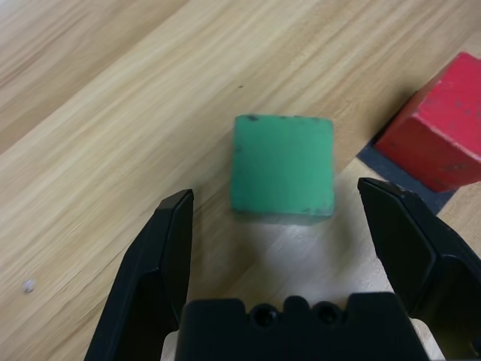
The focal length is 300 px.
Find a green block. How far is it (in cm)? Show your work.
Location: (283, 163)
Endpoints: (231, 165), (333, 171)
Apparent size = √((333 − 231)² + (171 − 165)²) = 102 px
True size ≈ 4.0 cm
Distance = focal length × true size / apparent size = 300 × 4.0 / 102 = 11.8 cm
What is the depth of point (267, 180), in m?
0.115
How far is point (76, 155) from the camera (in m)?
0.161
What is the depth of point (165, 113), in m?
0.166
